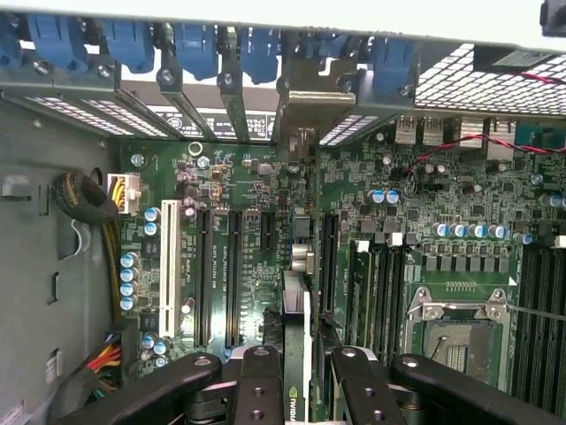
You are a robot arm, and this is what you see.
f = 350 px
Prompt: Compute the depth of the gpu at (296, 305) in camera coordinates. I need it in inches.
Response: 5.4 in

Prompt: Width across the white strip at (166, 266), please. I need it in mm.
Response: 13 mm

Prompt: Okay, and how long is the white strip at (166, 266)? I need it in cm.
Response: 8.6 cm

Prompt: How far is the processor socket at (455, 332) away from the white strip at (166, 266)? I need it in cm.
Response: 20.0 cm

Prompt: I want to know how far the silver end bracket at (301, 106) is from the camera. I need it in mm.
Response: 124 mm

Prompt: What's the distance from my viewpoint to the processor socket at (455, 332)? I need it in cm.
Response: 24.1 cm

